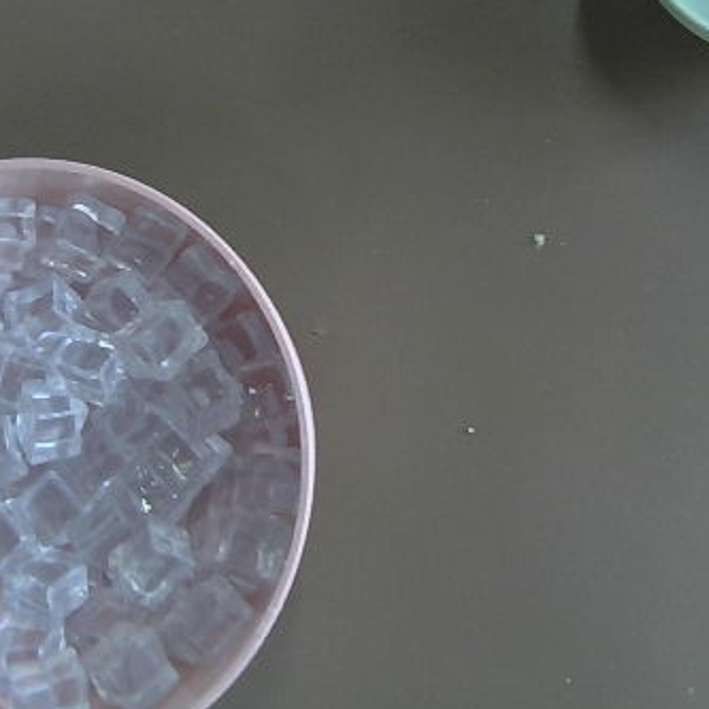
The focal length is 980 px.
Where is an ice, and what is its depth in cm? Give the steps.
Location: (130, 669)
Opposite edges: (95, 687), (162, 651)
Apparent size = √((162 - 95)² + (687 - 651)²) = 76 px
Actual size ≈ 2.8 cm
Distance from the camera = focal length × actual size / apparent size = 980 × 2.8 / 76 = 36.1 cm
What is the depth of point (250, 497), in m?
0.352
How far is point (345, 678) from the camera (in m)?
0.396
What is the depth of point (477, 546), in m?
0.394
